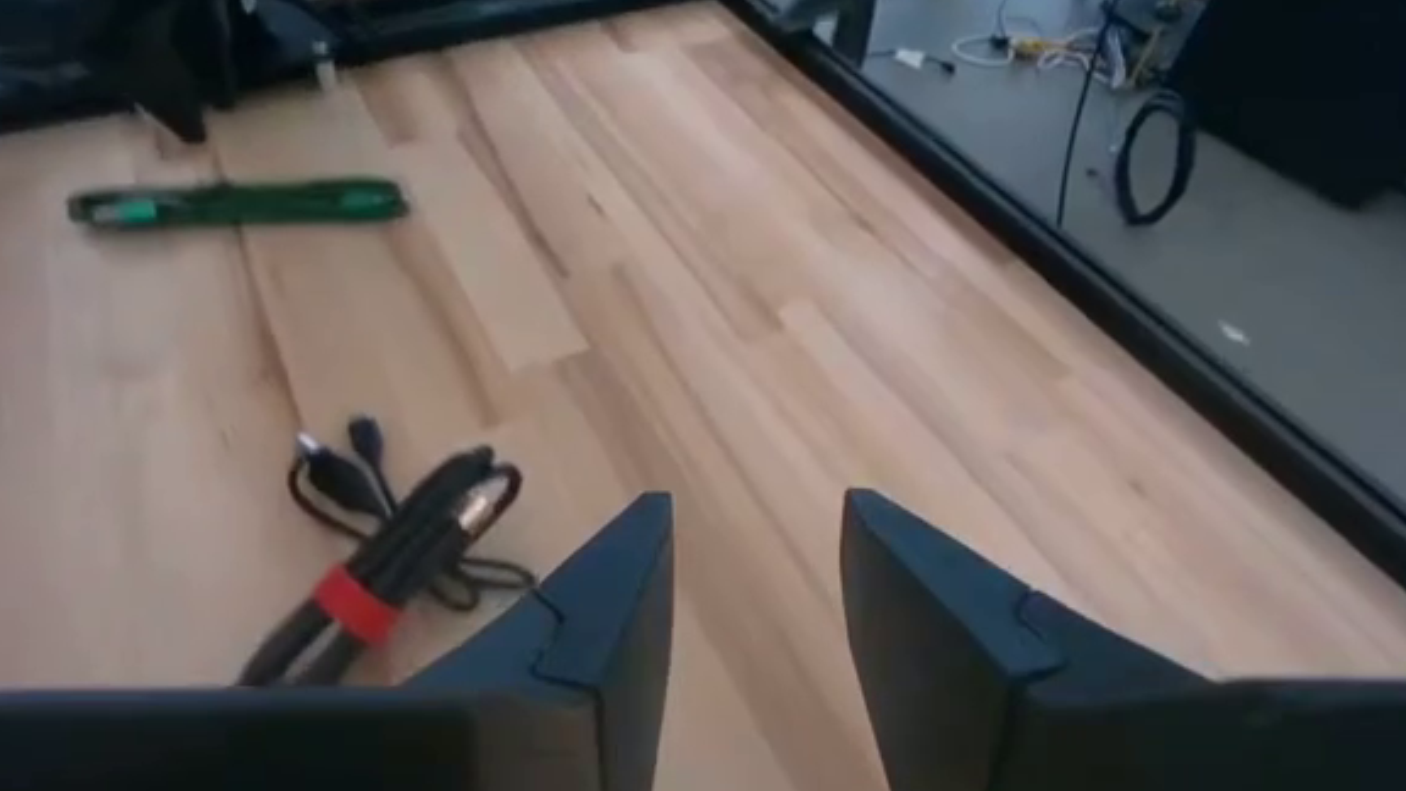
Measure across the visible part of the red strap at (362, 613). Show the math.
True span: about 2.8 cm
Opposite edges: (324, 580), (387, 634)
Apparent span = sqrt((387 - 324)^2 + (634 - 580)^2) = 83 px
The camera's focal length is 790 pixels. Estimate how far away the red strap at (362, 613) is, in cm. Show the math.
Depth = focal length * true span / apparent span = 790 * 2.8 / 83 = 26.7 cm
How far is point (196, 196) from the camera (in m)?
0.429
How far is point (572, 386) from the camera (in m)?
0.375
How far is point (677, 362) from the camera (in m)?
0.390
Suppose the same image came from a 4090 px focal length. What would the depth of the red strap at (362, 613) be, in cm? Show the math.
Depth = focal length * true span / apparent span = 4090 * 2.8 / 83 = 138.0 cm
